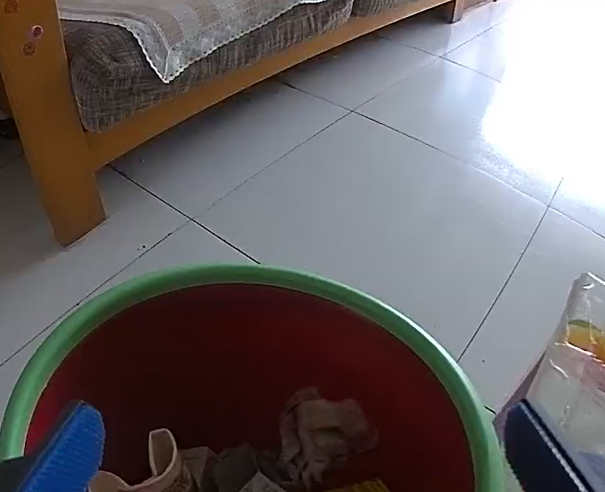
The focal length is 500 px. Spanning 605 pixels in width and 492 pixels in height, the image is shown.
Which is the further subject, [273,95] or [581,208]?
[273,95]

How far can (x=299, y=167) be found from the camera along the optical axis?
1135 millimetres

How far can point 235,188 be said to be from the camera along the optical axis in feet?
3.52

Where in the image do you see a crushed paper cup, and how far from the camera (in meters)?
(168, 480), 0.252 meters

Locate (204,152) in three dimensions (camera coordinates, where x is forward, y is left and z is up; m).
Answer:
(1.163, 0.235, 0.225)

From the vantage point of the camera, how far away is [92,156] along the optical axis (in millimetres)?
879

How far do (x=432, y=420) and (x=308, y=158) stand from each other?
0.96 meters

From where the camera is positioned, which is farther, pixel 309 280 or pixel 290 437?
pixel 290 437

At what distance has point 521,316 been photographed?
85.7 cm

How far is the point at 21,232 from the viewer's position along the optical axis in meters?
0.95

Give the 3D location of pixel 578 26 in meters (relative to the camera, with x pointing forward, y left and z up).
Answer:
(2.292, -1.559, 1.260)

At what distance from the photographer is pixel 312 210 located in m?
1.03

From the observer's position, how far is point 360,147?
1.21m

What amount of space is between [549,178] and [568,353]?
1.04m

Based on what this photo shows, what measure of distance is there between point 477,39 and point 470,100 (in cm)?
61.7

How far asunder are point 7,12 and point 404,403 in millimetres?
753

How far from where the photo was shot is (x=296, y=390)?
328 millimetres

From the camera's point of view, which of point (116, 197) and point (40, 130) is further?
point (116, 197)
